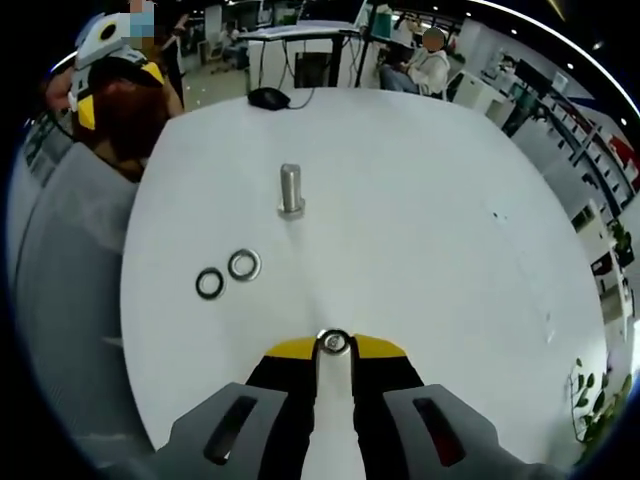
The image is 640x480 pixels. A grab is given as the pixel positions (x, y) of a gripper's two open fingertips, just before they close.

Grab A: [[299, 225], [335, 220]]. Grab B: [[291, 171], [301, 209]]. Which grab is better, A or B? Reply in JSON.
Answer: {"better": "B", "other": "misses"}

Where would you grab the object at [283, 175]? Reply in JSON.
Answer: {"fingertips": [[274, 192], [306, 189]]}

